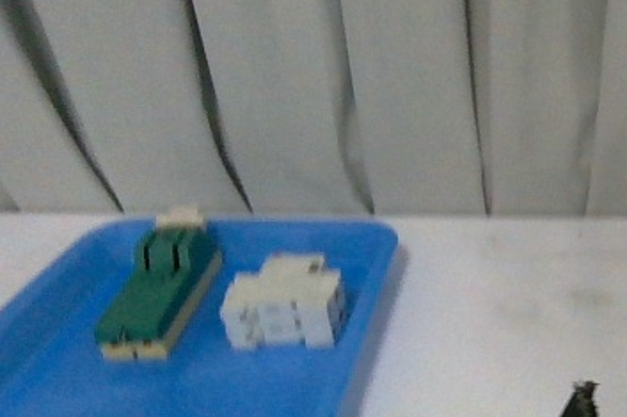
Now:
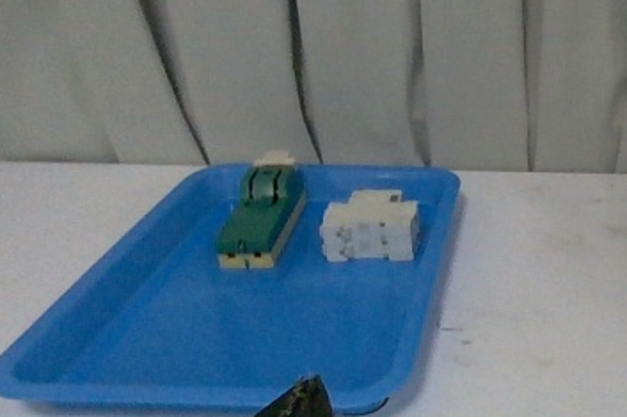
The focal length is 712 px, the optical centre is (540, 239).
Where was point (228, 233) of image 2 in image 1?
[111, 318]
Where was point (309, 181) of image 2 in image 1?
[225, 240]
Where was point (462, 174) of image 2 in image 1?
[404, 225]
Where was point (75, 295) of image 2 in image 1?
out of view
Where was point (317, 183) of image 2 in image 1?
[233, 242]
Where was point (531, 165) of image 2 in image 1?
[489, 210]
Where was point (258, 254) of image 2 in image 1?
[148, 342]
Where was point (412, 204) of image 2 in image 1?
[334, 276]
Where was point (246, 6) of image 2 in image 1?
[139, 38]
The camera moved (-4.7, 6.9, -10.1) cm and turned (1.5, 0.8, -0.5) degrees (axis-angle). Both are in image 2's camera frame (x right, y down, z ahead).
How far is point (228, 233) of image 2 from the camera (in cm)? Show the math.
Match in image 1: (111, 318)
Lens distortion: small
Without the rotation = (111, 318) rotated by (-1.5, -0.8, 0.5) degrees = (95, 334)
Disparity in x = 95 - 228 = -133 px
Pixels from centre = 95 - 540 = -445 px
Depth = (focal length * move right - pixels from centre * move ahead) / disparity = (712 * (-4.7) - (-445) * (-10.1)) / (-133) = (-3346.4 - 4494.5) / (-133) = -7840.9 / (-133) = 59.0 cm
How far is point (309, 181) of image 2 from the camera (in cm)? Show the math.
Match in image 1: (225, 240)
Lens distortion: small
Without the rotation = (225, 240) rotated by (-1.5, -0.8, 0.5) degrees = (213, 256)
Disparity in x = 213 - 309 = -96 px
Pixels from centre = 213 - 540 = -327 px
Depth = (focal length * move right - pixels from centre * move ahead) / disparity = (712 * (-4.7) - (-327) * (-10.1)) / (-96) = (-3346.4 - 3302.7) / (-96) = -6649.1 / (-96) = 69.3 cm
